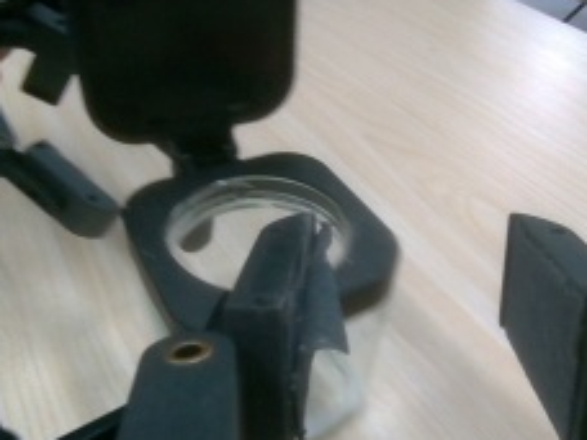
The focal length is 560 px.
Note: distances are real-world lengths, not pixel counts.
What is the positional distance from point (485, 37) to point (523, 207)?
0.27m

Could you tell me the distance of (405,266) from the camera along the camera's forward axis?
0.931 feet

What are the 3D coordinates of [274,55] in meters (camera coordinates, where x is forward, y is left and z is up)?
(0.197, 0.006, 0.058)

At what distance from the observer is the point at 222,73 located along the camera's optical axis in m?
0.20

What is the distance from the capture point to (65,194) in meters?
0.22

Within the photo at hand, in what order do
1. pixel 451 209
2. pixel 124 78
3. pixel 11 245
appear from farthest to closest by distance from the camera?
pixel 451 209
pixel 11 245
pixel 124 78

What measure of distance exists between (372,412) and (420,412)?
0.78 inches

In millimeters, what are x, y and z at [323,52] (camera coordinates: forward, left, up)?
(473, -26, 141)

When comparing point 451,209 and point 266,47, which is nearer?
point 266,47

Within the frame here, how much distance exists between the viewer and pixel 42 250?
0.28 m

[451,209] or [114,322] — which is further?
[451,209]

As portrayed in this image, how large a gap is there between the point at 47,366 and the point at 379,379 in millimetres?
134

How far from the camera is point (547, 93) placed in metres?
0.44

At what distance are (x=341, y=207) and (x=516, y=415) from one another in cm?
11.7

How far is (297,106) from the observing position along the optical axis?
402 mm

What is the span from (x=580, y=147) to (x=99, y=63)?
33.5cm

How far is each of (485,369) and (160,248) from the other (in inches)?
5.92

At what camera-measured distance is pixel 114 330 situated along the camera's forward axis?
0.820 ft

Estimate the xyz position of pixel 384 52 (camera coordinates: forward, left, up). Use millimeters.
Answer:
(481, -80, 146)

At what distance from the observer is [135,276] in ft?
0.90

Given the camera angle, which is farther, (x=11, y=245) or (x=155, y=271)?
(x=11, y=245)

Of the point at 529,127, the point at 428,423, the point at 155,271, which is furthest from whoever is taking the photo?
the point at 529,127

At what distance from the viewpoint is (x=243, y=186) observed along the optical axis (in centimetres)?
19.8
